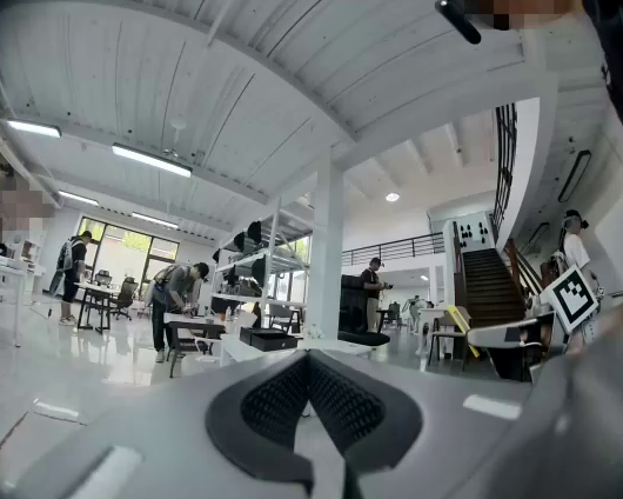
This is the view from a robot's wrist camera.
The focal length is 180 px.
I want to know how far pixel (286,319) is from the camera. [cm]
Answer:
252.3 cm
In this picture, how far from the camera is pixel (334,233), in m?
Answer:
1.836 m
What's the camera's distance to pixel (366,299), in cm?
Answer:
223.7 cm
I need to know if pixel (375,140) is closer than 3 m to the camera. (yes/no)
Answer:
Yes
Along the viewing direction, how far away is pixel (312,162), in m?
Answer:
2.410 m
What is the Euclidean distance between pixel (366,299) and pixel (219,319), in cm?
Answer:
213.3 cm
